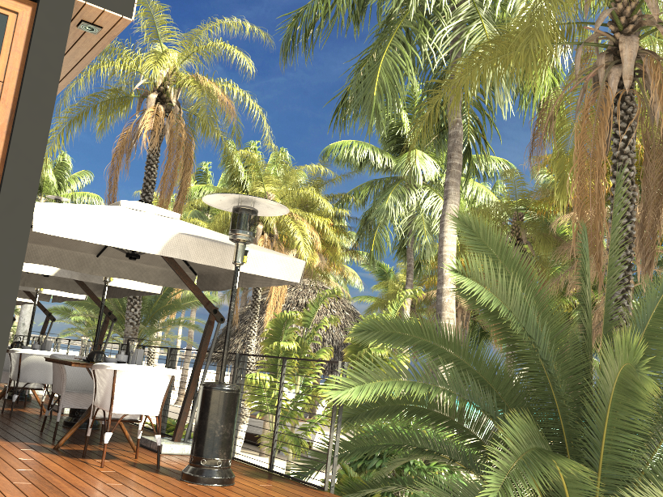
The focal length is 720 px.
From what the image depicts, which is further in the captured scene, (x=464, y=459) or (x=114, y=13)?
(x=464, y=459)

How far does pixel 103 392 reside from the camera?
5.72 meters

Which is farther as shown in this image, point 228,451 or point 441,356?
point 441,356

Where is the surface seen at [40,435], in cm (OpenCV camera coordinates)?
(-280, 180, 694)

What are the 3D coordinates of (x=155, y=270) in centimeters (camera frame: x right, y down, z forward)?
(-202, 25, 824)

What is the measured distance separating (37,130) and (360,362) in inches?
395

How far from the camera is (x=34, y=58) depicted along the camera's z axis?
4294 mm

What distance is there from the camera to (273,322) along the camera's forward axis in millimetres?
15090

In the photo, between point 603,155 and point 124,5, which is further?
point 603,155

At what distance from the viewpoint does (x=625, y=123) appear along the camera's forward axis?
29.3 feet

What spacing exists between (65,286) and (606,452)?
318 inches

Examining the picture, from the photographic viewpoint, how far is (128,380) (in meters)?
5.61

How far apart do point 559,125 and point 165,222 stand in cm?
754

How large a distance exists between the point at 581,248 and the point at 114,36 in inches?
193

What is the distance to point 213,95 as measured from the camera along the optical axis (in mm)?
19209

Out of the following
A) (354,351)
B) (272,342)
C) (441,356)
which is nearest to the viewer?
(441,356)

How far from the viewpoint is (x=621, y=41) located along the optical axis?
349 inches

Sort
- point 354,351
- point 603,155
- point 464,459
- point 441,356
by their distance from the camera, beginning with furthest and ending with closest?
point 354,351
point 603,155
point 441,356
point 464,459

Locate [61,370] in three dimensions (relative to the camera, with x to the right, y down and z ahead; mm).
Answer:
(-2588, 1166, 6913)

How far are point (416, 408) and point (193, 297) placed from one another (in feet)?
51.1

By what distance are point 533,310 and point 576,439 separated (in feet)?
4.41

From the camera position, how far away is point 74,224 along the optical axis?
5.42 m

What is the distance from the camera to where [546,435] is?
21.7 ft
